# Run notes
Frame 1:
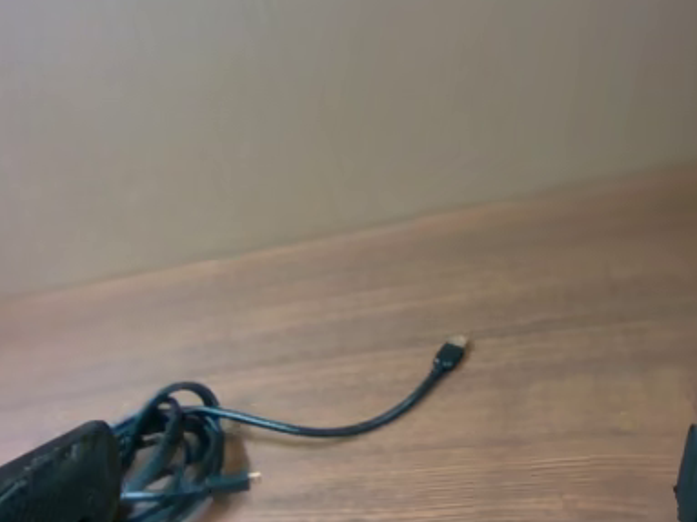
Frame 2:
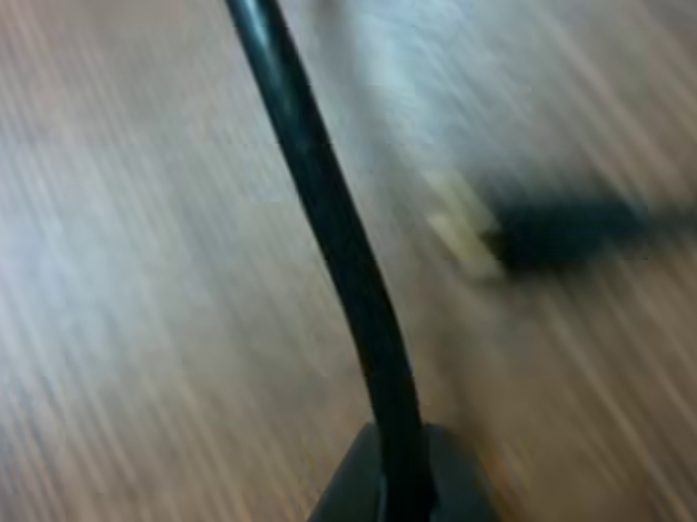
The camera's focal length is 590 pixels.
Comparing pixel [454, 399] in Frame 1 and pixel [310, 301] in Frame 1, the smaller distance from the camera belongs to pixel [454, 399] in Frame 1.
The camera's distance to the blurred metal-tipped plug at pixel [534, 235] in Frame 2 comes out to 9.8cm.
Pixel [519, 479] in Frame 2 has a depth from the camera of 9.4cm.
